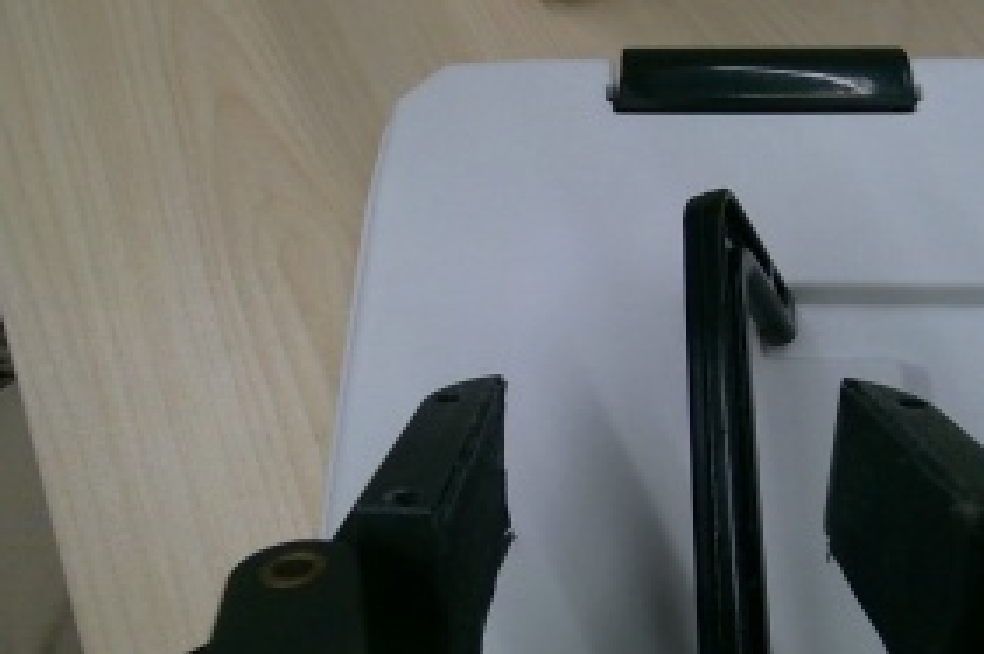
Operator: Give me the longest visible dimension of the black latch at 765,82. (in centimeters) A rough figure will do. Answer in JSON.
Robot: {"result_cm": 7}
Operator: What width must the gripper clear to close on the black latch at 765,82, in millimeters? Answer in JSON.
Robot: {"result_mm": 14}
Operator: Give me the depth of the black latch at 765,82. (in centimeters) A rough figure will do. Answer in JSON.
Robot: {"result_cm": 17}
